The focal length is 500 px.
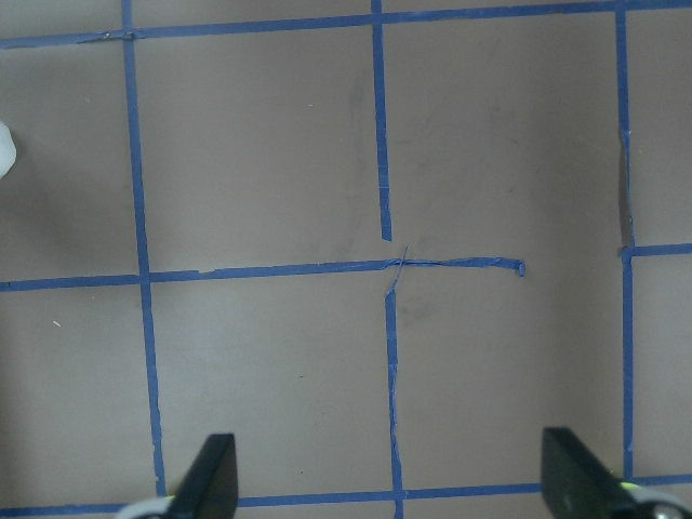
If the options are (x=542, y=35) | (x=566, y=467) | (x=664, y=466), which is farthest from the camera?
(x=664, y=466)

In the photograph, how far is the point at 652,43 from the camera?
484 mm

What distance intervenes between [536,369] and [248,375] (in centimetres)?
29.3

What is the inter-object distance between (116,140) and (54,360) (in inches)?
9.14

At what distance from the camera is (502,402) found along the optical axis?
1.676ft

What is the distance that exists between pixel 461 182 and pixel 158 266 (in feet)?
1.025

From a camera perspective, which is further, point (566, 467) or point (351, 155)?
point (351, 155)

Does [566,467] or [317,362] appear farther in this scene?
[317,362]

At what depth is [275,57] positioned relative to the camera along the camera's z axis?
1.597ft

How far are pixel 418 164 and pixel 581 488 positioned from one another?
40.3 cm

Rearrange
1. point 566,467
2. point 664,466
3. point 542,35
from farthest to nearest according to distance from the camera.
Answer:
point 664,466 → point 542,35 → point 566,467

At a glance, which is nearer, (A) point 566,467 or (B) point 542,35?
(A) point 566,467

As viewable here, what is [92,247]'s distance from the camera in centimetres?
50.1

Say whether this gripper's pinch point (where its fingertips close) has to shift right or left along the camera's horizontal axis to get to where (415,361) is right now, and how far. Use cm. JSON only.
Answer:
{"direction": "right", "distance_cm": 5.7}

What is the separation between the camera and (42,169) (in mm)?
496

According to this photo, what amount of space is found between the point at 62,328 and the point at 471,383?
1.374 ft

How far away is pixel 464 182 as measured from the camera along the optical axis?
1.623 feet

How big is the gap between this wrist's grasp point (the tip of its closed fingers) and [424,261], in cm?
35.1

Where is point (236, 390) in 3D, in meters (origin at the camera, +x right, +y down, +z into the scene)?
(-0.113, 0.132, 0.511)

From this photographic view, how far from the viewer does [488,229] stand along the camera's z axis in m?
0.498

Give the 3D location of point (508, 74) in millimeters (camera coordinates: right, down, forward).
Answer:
(156, -182, 487)

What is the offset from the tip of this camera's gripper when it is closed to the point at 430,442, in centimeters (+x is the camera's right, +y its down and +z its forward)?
(7.3, 12.8, 35.4)

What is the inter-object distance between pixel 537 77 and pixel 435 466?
0.402m

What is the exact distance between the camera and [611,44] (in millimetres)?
484

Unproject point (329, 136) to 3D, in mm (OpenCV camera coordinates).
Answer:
(-18, -122, 492)

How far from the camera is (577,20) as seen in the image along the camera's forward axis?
1.582 feet

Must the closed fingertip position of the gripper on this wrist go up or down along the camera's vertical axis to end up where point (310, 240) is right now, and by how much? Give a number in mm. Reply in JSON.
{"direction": "up", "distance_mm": 79}
